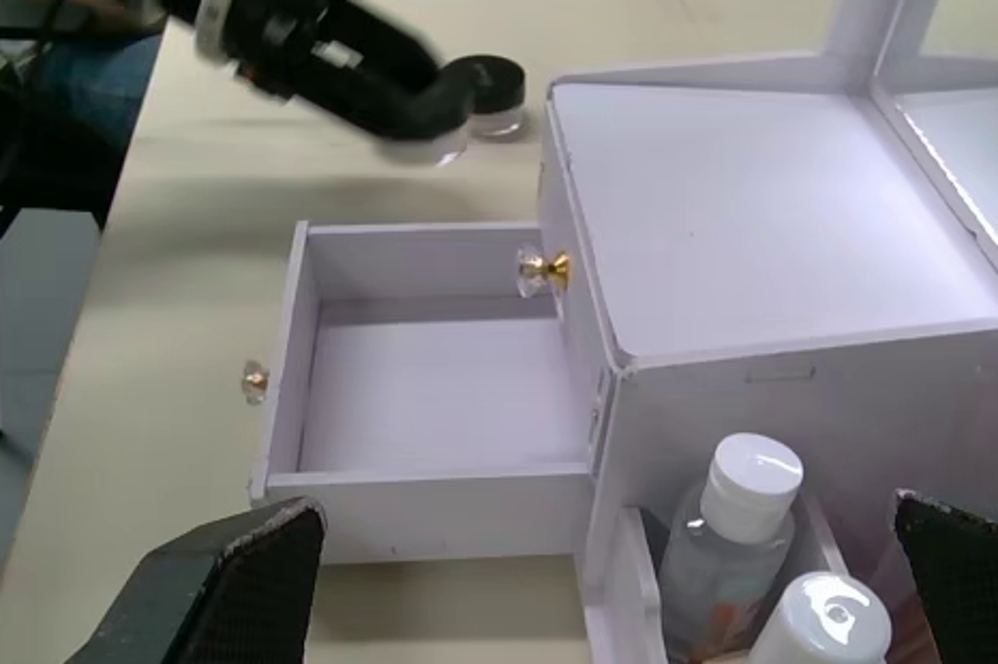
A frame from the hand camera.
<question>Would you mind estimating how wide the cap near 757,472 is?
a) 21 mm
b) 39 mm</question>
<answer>a)</answer>
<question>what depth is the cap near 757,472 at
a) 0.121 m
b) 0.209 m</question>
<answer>b)</answer>
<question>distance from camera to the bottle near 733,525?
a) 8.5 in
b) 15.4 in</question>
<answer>a)</answer>
